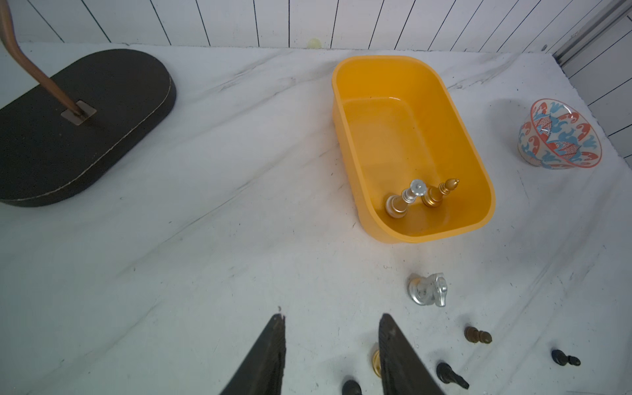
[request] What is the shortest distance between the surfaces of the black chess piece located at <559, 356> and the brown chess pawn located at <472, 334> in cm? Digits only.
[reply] 10.6
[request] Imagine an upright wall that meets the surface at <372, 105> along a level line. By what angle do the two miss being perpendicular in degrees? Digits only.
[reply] 3
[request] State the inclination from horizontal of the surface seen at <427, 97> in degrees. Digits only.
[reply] 84
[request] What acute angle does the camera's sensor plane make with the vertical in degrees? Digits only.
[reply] 67
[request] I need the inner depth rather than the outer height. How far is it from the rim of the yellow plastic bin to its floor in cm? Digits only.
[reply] 6.0
